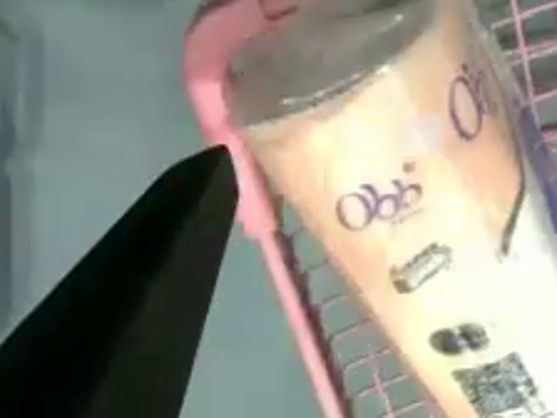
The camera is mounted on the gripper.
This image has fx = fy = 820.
* **the point at <520, 182> depth estimate:** 275 millimetres.
* **est. distance the point at <520, 182> to the point at <41, 185>:** 839 millimetres.
* **the point at <41, 185> or the point at <356, 192> farther away:** The point at <41, 185>.
* **the point at <336, 41> camera distance:** 253 millimetres.
* **the point at <277, 389> camera distance:** 1133 millimetres.
